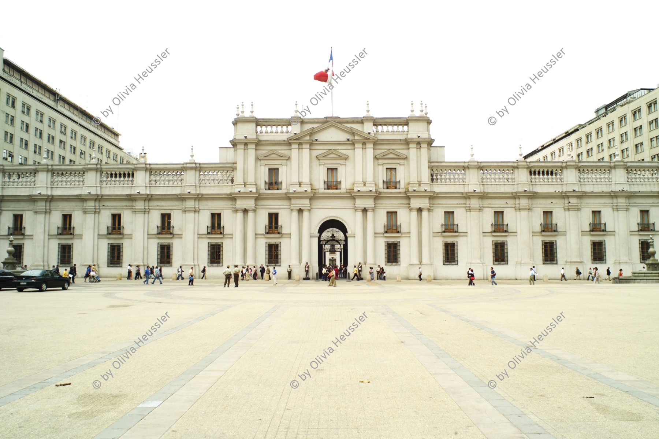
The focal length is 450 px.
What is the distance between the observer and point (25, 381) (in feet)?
25.8

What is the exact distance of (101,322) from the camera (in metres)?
14.9

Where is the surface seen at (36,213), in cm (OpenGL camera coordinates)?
(-2891, 60, -4475)

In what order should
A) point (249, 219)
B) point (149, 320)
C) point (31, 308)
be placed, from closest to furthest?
point (149, 320) → point (31, 308) → point (249, 219)

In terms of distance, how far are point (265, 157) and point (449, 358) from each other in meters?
37.5

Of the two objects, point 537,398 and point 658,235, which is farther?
point 658,235

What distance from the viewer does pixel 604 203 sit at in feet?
147

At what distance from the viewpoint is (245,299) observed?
23312mm

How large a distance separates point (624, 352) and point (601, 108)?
265 feet

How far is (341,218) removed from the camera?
4444 cm

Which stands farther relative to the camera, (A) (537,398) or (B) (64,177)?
(B) (64,177)

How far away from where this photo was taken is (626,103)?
6644 centimetres

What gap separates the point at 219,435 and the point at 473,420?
3317 millimetres

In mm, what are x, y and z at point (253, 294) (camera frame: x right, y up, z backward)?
(-4446, -4361, -26453)

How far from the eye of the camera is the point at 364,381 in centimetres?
798

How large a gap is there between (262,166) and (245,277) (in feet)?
36.4

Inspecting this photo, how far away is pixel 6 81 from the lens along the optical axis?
55281 millimetres

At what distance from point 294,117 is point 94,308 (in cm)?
2984

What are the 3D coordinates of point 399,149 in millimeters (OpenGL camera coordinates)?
(6966, 6930, -45125)

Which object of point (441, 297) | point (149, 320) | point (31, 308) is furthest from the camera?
point (441, 297)

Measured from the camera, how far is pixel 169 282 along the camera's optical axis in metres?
39.7

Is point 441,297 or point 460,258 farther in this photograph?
point 460,258

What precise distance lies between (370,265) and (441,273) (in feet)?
23.1
